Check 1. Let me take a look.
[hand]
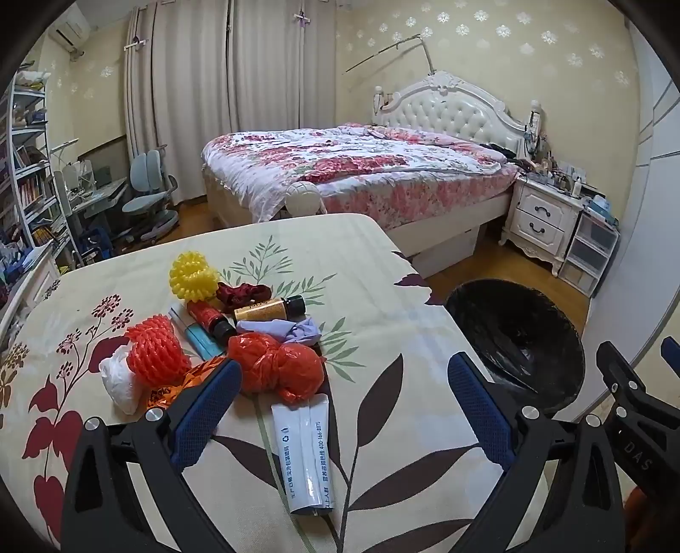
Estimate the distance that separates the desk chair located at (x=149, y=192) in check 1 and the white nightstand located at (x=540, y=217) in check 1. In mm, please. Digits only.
3272
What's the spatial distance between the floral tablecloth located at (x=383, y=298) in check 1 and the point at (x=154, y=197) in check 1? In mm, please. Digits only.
2395
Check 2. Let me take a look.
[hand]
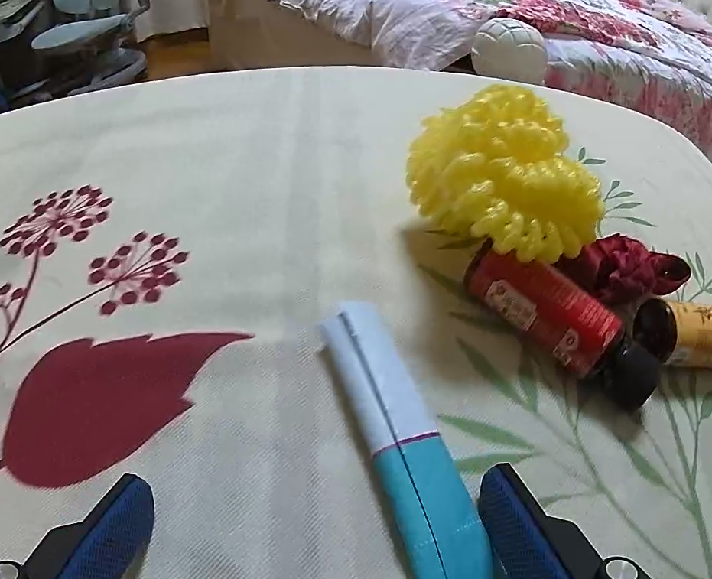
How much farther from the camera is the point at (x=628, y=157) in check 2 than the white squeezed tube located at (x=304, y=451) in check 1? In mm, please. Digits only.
129
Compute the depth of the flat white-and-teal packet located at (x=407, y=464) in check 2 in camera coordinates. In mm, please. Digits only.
109
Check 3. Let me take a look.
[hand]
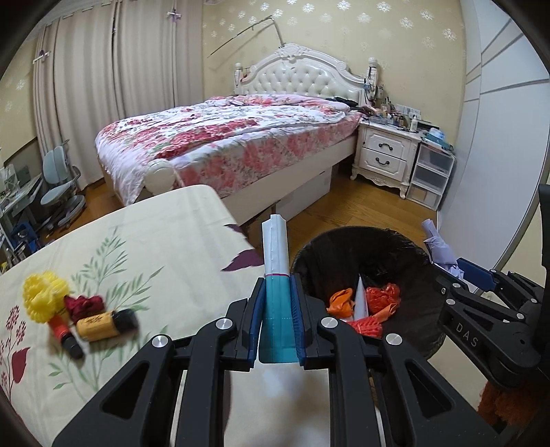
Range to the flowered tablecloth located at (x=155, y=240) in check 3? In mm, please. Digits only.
250
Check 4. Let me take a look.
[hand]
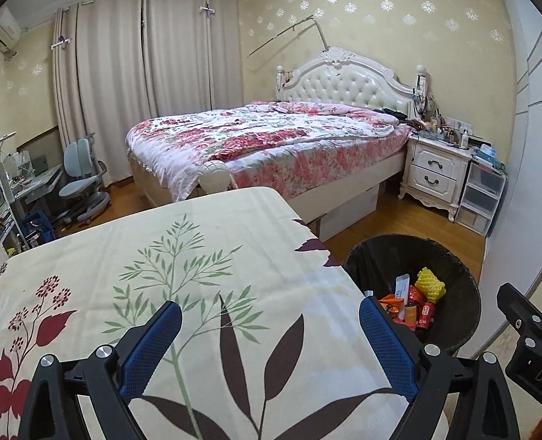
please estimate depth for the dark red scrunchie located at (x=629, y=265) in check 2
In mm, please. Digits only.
151
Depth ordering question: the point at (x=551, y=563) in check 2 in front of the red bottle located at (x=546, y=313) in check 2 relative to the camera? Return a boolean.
true
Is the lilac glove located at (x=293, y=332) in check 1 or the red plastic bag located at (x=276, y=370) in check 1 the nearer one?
red plastic bag
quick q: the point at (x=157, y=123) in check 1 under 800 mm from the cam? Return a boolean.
false
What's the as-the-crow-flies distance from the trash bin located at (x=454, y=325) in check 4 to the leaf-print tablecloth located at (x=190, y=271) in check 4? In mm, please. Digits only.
437
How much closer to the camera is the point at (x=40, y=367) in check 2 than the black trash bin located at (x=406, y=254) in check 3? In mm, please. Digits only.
222
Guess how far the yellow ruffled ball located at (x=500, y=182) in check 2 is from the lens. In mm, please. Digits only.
125
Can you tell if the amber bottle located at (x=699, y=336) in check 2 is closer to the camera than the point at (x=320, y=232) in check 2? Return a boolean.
true
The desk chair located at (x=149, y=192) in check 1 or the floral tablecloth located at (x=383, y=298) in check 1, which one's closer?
floral tablecloth
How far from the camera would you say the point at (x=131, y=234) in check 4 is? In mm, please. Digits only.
363
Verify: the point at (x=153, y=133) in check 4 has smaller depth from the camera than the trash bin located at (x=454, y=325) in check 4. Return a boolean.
false
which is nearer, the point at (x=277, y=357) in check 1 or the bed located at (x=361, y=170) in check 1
point at (x=277, y=357) in check 1
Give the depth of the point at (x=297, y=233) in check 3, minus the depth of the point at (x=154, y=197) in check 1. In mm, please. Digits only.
-521
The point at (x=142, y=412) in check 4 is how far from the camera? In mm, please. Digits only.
124
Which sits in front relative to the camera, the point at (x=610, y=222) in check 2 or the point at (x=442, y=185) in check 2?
point at (x=442, y=185) in check 2
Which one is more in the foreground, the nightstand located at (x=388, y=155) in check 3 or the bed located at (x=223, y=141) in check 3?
bed
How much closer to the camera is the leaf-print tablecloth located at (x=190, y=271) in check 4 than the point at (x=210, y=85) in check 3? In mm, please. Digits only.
2370
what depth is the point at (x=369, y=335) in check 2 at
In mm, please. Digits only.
136
